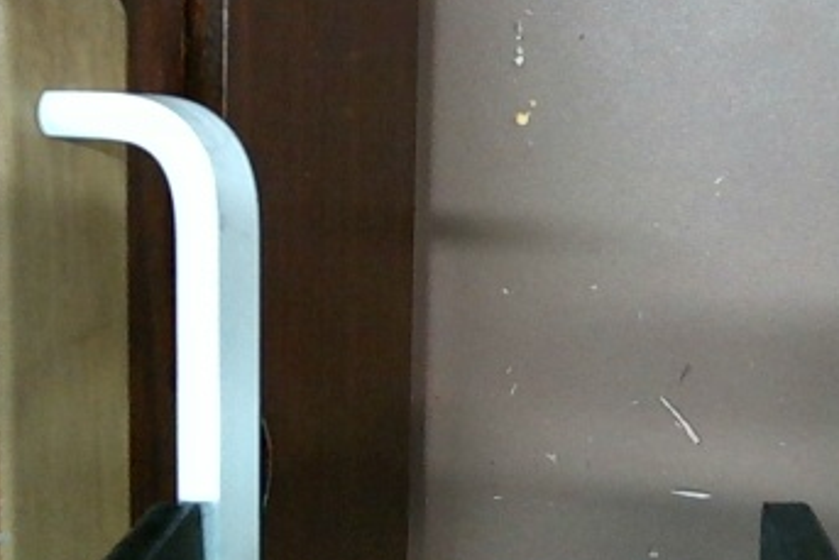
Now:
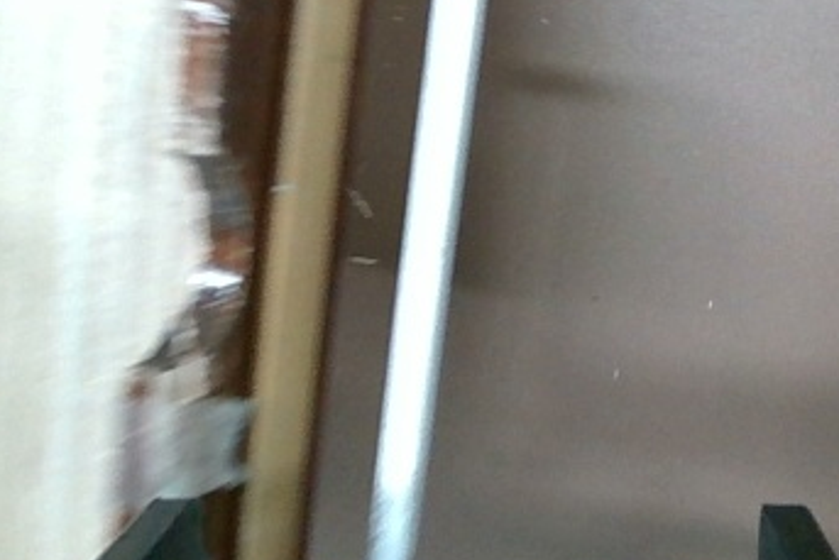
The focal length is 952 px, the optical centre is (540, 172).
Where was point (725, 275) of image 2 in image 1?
out of view
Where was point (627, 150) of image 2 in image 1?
out of view
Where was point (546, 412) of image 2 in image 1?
out of view
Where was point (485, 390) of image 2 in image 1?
out of view
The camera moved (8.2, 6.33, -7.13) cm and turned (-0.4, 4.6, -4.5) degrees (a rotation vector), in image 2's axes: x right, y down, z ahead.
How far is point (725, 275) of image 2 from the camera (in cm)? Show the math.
Match in image 1: out of view, so can't triangulate
Depth by eye ≈ 33.2 cm
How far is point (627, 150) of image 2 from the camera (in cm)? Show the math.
Match in image 1: out of view, so can't triangulate
Depth by eye ≈ 33.6 cm
